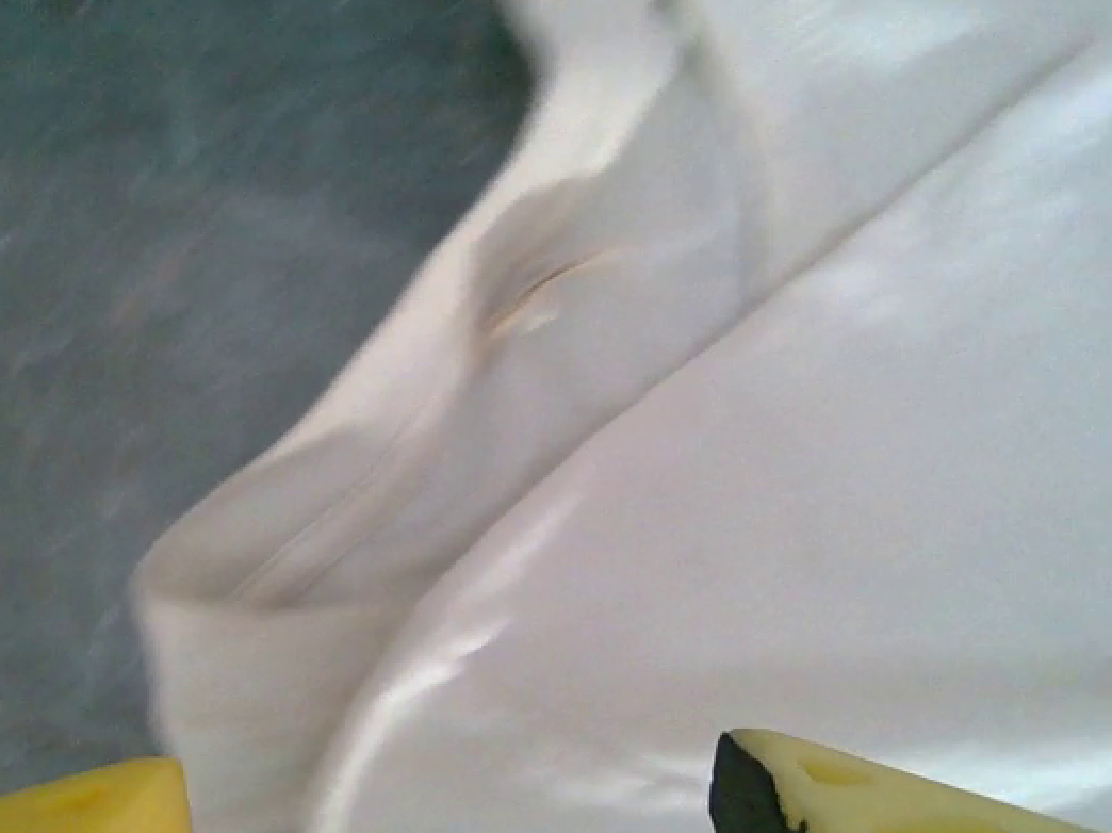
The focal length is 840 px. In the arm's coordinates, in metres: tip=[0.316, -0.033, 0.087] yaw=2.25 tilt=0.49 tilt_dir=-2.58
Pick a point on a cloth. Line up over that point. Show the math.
Cloth: at (407, 508)
Where the gripper would land: (428, 648)
Error right in the picture ≈ -0.004 m
Error up in the picture ≈ 0.029 m
Picture right, in the arm's axes = (cos(yaw), sin(yaw)) = (cos(2.25), sin(2.25)) = (-0.628, 0.778)
Picture up, in the arm's axes = (-sin(yaw), cos(yaw)) = (-0.778, -0.628)
Move = error right × picture right + error up × picture up = -0.004 × (-0.628, 0.778) + 0.029 × (-0.778, -0.628) = (-0.020, -0.021) m
New position = tip + move = (0.316, -0.033) + (-0.020, -0.021) = (0.296, -0.054) m
Distance to move = √((-0.020)² + (-0.021)²) = 0.029 m
Lined up already (within 0.02 m)? 0.029 ≥ 0.02, so no
